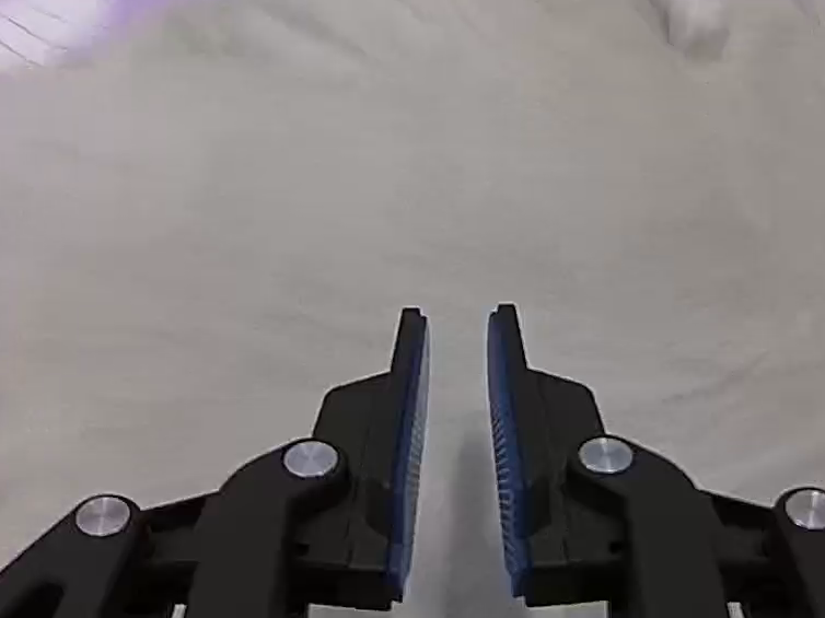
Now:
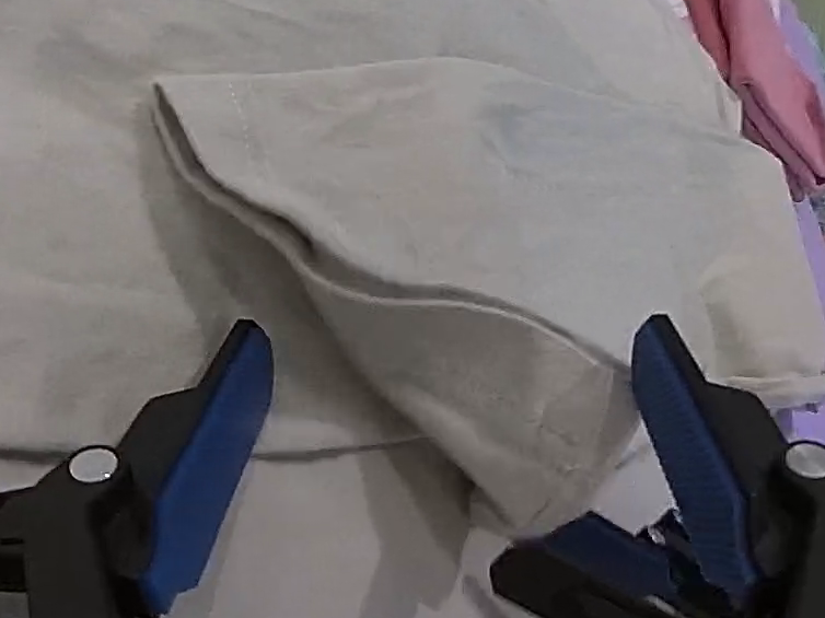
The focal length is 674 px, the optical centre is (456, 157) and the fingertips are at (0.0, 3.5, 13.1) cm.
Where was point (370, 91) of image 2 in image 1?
[734, 277]
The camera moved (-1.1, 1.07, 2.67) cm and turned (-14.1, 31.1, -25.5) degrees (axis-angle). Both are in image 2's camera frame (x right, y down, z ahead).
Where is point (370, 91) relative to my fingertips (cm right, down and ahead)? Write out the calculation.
Match in image 1: (734, 277)
Lens distortion: too large to triangulate
Estimated depth: about 15.2 cm
Right of the camera = (x - centre x) * depth / focal length = (370 - 456) * 15.2 / 674 = -1.9 cm
Down from the camera = (y - centre y) * depth / focal length = (91 - 157) * 15.2 / 674 = -1.5 cm
Offset = (right, down, depth) - fingertips = (-1.9, -1.5, 15.2) - (0.0, 3.5, 13.1) = (-1.9, -5.0, 2.1) cm
Is that point where the fingertips would close? no
